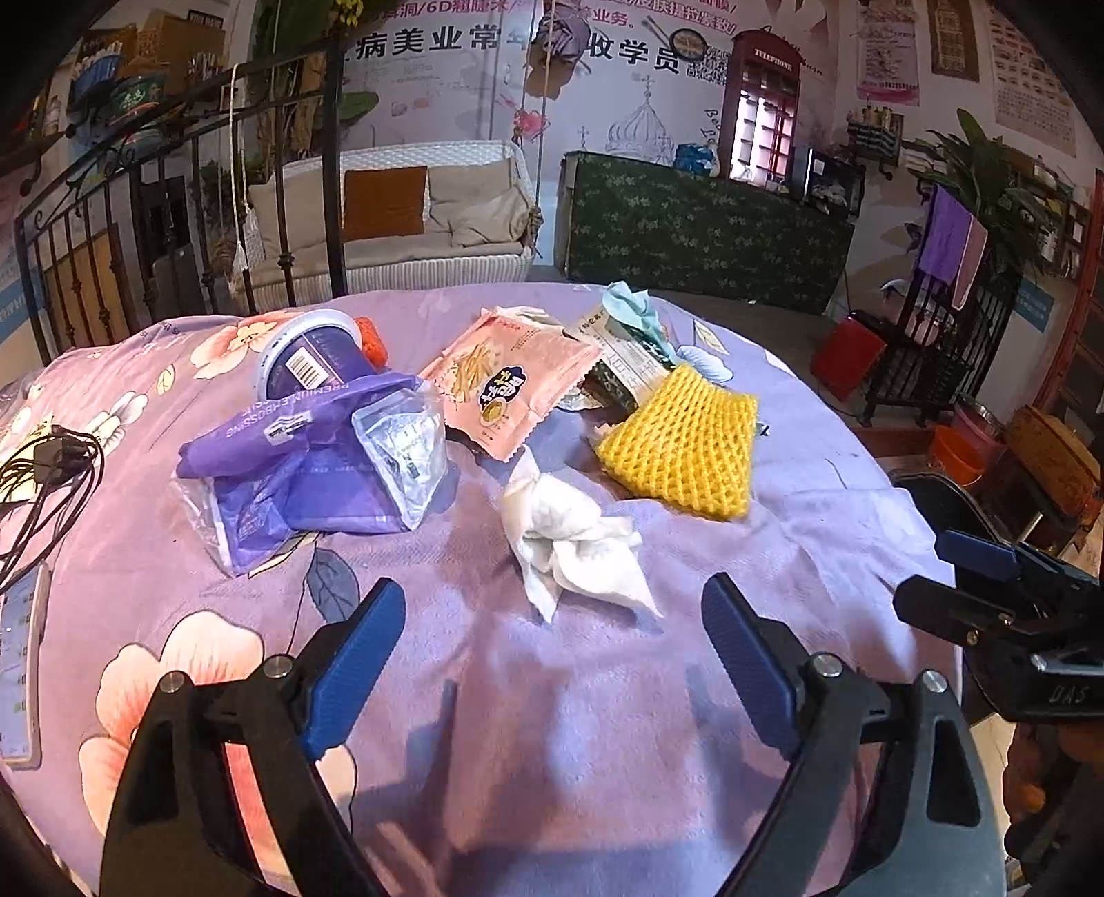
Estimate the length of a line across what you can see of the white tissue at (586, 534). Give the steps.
Actual size ≈ 5.4 cm
Opposite edges: (515, 553), (632, 522)
Apparent size = sqrt((632 - 515)^2 + (553 - 522)^2) = 121 px
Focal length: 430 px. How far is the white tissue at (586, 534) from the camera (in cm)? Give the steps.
Distance from the camera = focal length * actual size / apparent size = 430 * 5.4 / 121 = 19.2 cm
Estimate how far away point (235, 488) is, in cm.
17.4
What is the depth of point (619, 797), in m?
0.11
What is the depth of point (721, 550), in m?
0.21
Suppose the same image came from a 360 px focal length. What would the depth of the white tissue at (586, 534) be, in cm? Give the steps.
Distance from the camera = focal length * actual size / apparent size = 360 * 5.4 / 121 = 16.1 cm
